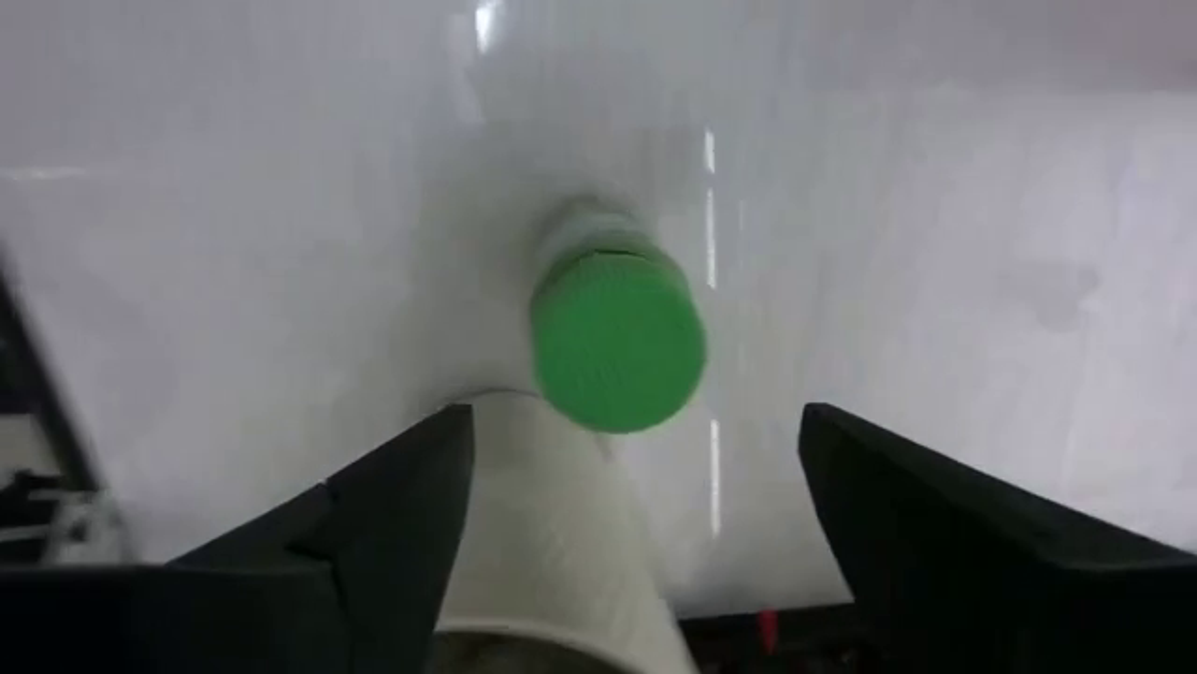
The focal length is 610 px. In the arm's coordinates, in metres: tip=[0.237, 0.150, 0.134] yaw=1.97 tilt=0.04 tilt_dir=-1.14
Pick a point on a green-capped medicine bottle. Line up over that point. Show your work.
Green-capped medicine bottle: pixel (618, 345)
Where the gripper would land: (645, 352)
Offset right in the picture ≈ -0.007 m
Offset up in the picture ≈ 0.002 m
Picture right, in the arm's axes = (cos(yaw), sin(yaw)) = (cos(1.97), sin(1.97)) = (-0.389, 0.921)
Picture up, in the arm's axes = (-sin(yaw), cos(yaw)) = (-0.921, -0.389)
Move = offset right × picture right + offset up × picture up = -0.007 × (-0.389, 0.921) + 0.002 × (-0.921, -0.389) = (0.001, -0.007) m
Goal = tip + move = (0.237, 0.150) + (0.001, -0.007) = (0.238, 0.143) m
Length of the move = √(0.001² + (-0.007)²) = 0.007 m
Lined up before the move (within 0.02 m)? 0.007 < 0.02, so yes
